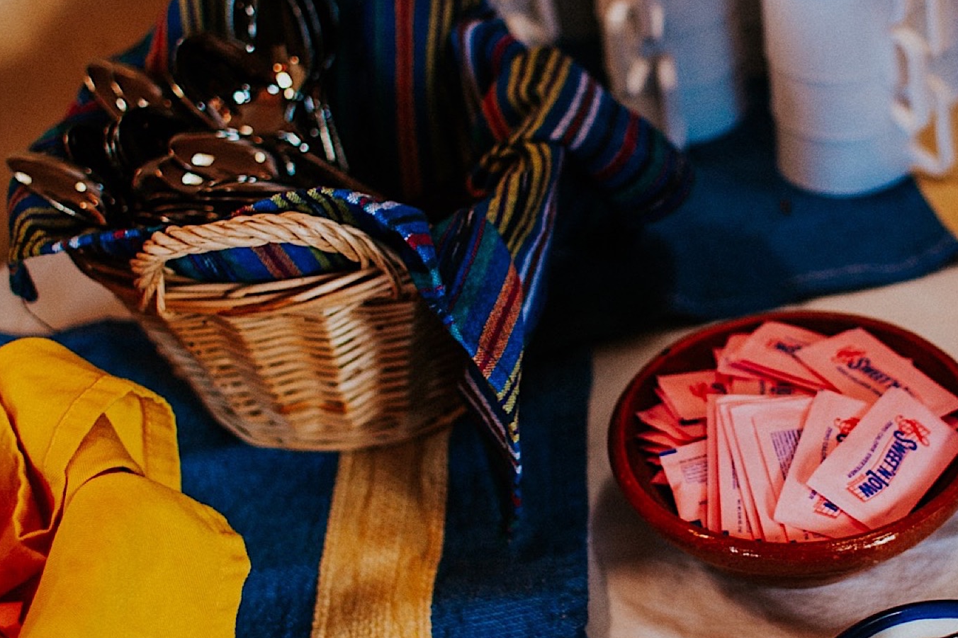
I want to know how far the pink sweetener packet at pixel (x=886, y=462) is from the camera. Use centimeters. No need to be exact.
around 94 cm
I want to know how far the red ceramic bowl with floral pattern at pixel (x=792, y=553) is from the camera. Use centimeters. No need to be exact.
around 92 cm
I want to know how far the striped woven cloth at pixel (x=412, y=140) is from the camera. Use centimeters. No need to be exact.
around 116 cm
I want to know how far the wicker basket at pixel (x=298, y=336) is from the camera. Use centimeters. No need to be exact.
around 98 cm
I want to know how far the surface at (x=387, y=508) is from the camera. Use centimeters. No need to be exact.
around 103 cm
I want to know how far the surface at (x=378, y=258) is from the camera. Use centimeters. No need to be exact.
around 95 cm
